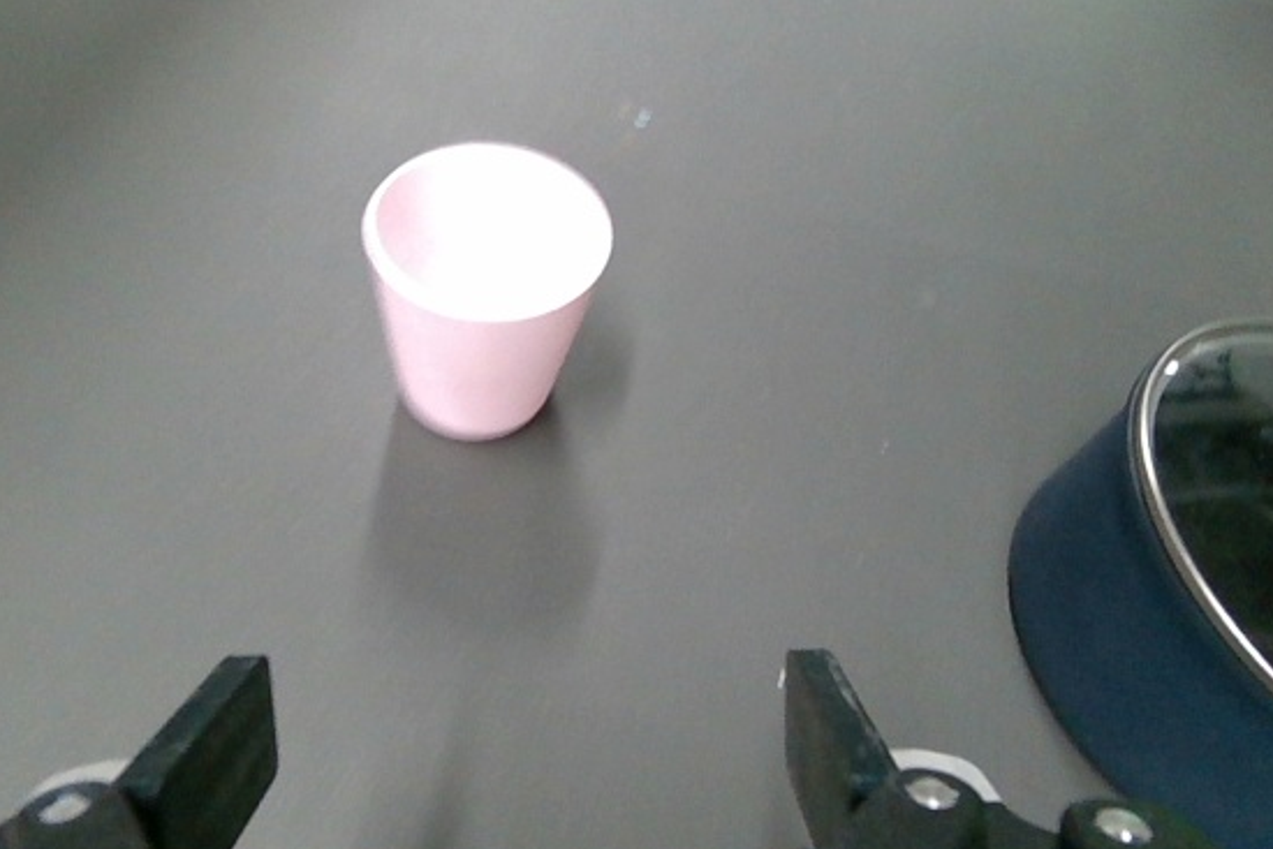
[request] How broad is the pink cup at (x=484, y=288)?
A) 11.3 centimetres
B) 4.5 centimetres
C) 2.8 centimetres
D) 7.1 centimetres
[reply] D
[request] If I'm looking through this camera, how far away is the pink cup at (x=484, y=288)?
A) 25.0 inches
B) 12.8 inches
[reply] B
